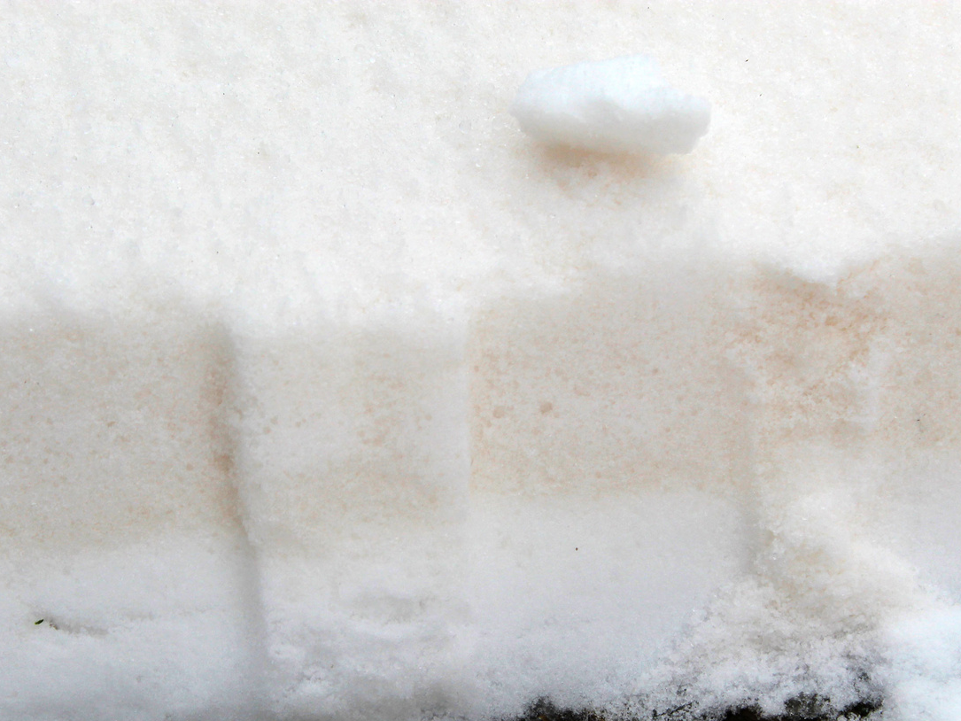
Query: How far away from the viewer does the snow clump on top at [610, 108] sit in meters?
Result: 0.343 m
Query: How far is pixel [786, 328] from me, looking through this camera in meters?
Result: 0.361 m
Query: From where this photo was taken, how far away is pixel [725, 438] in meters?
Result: 0.365 m
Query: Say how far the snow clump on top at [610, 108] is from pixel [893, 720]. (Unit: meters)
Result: 0.173 m
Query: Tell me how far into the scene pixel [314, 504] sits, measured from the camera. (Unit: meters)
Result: 0.350 m
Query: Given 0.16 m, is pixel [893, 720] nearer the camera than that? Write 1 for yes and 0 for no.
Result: 0
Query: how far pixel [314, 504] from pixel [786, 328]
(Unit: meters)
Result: 0.132 m
